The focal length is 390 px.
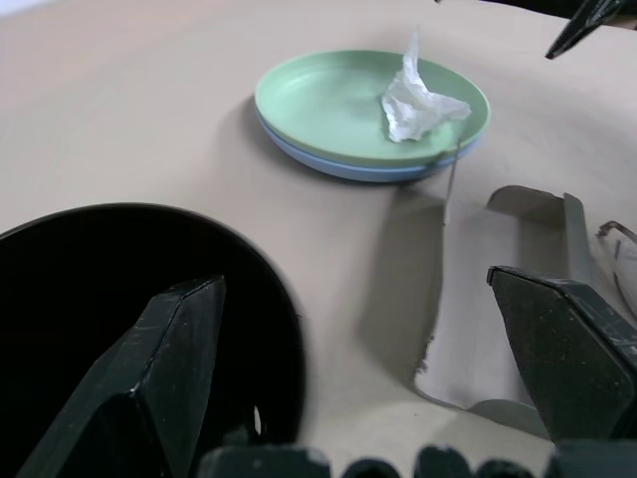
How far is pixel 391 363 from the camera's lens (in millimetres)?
201

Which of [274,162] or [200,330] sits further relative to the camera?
[274,162]

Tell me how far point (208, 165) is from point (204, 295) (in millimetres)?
224

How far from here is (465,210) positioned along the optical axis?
0.275 m

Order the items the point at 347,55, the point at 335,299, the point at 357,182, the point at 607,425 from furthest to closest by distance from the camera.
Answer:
the point at 347,55 → the point at 357,182 → the point at 335,299 → the point at 607,425

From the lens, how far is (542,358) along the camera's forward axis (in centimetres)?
8.0

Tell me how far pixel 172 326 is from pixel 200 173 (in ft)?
0.767

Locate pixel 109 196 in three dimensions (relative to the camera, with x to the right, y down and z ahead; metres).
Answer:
(-0.141, -0.030, 0.263)

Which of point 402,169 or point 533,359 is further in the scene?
point 402,169

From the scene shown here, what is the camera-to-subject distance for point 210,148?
0.303 m

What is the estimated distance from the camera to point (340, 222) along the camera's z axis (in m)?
0.263

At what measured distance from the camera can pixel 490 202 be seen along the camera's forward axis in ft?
0.912

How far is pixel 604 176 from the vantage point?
12.28 inches

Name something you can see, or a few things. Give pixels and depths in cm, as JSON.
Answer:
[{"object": "white tissue", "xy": [418, 99], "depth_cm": 32.1}, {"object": "green plate", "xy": [338, 101], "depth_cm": 35.1}]

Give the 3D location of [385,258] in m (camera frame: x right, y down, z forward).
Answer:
(0.041, 0.011, 0.245)

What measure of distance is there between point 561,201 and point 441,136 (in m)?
0.101

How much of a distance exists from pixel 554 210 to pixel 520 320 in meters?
0.211

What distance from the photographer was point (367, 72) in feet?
1.216
